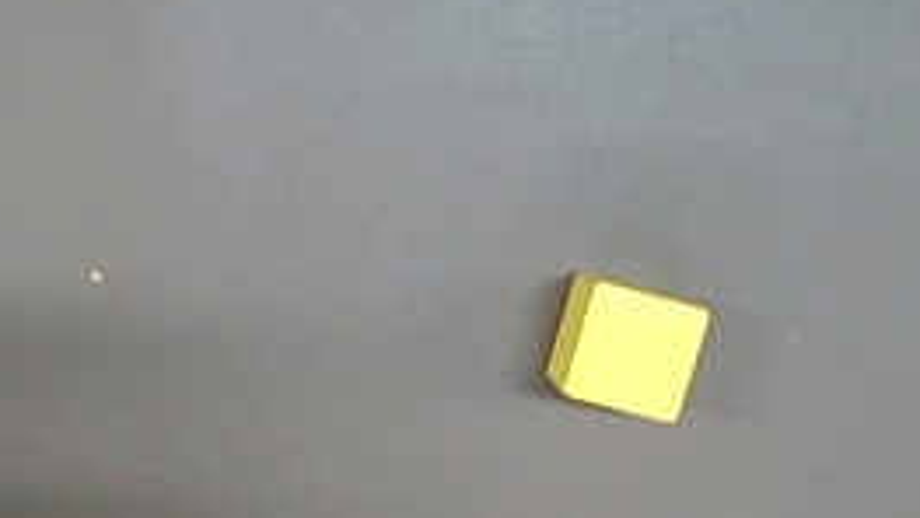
To grasp the yellow block, what opening width is needed? Tell me briefly. -> I'd put it at 5.5 centimeters.
How far back from the lens is the yellow block? Tell me briefly. -> It's roughly 55.6 centimeters from the lens.
